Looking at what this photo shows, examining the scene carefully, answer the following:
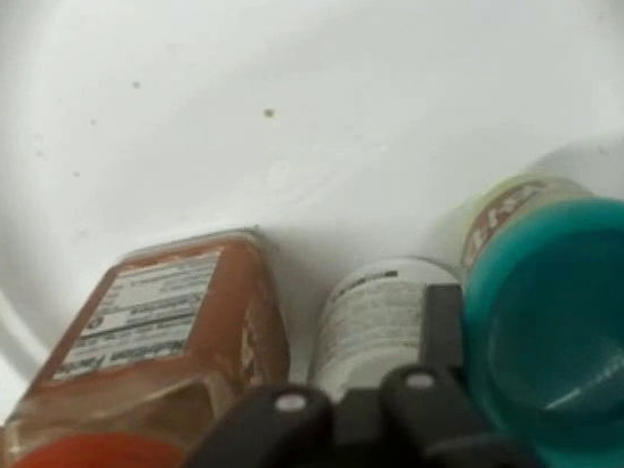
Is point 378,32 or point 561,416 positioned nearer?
point 561,416

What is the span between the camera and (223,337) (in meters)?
0.18

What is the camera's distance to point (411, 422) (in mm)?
114

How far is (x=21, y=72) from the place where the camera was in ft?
0.71

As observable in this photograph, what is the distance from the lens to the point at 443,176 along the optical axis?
0.730 ft

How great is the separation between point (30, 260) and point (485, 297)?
0.14m

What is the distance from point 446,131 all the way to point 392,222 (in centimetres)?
2.9

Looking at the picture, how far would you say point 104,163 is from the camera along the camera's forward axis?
22.8cm

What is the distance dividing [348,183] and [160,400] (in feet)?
0.29

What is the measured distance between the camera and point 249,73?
216 millimetres

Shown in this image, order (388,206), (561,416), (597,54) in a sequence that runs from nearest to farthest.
(561,416)
(597,54)
(388,206)

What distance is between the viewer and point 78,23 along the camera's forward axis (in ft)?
0.70

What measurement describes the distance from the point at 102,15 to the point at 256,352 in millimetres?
91

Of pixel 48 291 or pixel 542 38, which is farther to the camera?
pixel 48 291

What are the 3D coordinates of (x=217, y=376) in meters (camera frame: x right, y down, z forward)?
(-0.018, 0.027, 0.166)

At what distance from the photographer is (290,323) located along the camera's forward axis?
24.3 cm

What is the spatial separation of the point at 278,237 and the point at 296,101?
0.04 meters

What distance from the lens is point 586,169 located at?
21.7 centimetres

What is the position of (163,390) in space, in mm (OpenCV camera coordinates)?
(-27, 29, 160)

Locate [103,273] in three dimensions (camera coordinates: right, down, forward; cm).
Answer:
(-5.6, 1.1, 23.9)

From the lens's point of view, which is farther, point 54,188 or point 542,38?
point 54,188

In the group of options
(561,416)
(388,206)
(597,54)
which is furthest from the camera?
(388,206)

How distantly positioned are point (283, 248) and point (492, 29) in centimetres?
8.2
